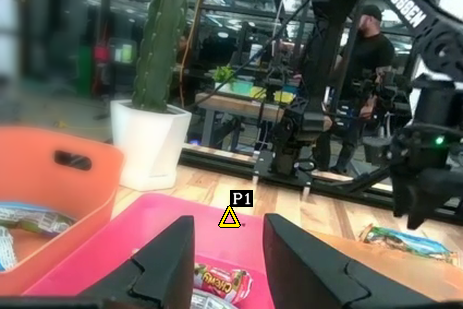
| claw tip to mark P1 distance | 35 centimeters |
